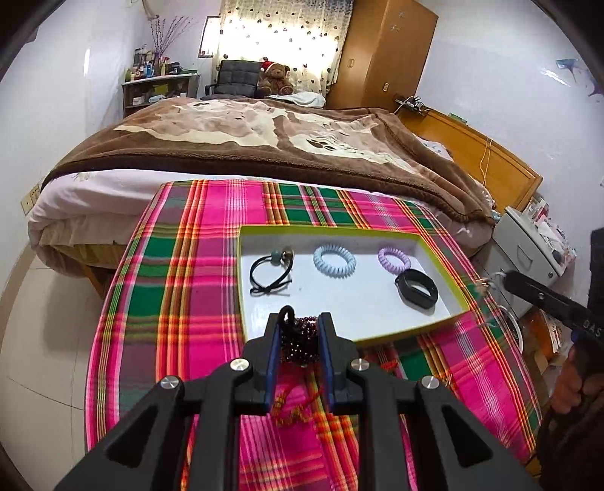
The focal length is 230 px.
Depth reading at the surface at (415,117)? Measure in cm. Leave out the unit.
154.2
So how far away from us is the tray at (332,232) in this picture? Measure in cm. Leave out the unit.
29.8
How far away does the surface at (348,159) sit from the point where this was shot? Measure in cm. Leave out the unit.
76.2
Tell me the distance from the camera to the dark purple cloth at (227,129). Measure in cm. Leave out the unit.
Can't see any dark purple cloth.
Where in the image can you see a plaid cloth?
(169,302)
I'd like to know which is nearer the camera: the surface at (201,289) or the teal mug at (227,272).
Teal mug not visible.
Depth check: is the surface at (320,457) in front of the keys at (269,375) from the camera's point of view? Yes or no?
Not found.
